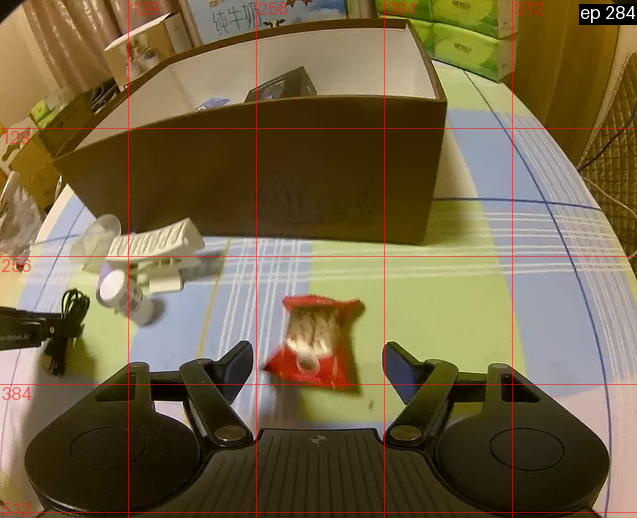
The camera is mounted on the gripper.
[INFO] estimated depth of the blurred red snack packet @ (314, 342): 0.159 m
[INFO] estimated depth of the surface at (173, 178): 0.185 m
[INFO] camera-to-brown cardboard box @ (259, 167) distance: 0.168 m
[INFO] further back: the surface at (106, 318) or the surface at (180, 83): the surface at (180, 83)
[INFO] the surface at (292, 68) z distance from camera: 0.303 m
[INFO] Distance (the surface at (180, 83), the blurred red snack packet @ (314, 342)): 0.399 m
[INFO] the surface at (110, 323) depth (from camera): 0.212 m
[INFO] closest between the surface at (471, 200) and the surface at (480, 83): the surface at (471, 200)
